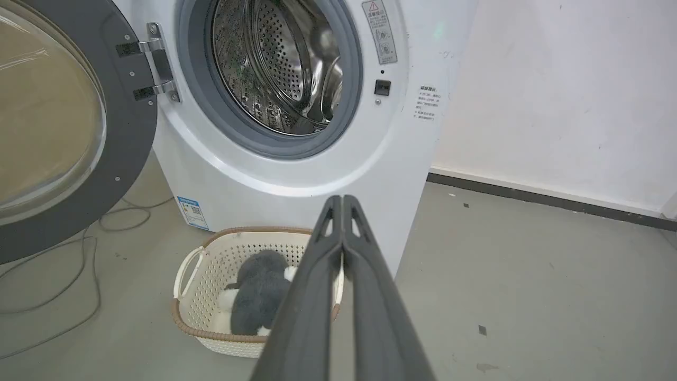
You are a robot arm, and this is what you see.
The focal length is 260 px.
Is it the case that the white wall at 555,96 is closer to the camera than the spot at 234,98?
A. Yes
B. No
B
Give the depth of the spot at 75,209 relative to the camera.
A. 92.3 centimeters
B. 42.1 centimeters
B
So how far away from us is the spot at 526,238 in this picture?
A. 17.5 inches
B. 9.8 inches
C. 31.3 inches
C
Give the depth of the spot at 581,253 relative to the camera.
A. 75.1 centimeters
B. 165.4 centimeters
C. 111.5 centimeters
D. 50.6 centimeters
A
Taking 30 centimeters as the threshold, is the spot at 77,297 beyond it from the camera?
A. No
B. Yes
B
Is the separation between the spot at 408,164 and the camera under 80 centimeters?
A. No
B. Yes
B
